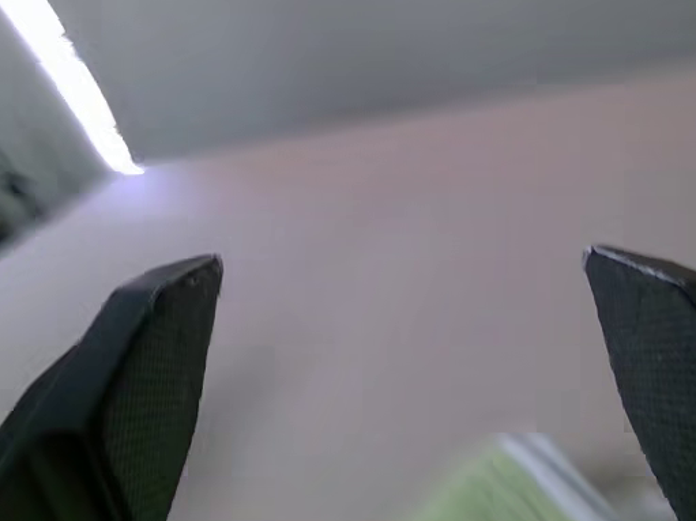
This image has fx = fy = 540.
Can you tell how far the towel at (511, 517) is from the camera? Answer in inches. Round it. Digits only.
8
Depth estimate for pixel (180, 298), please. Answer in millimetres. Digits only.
81
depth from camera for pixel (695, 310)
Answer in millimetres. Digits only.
68
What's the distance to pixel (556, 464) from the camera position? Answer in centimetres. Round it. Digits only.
20
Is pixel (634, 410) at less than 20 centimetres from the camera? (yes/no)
Yes
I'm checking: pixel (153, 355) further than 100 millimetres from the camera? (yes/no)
No
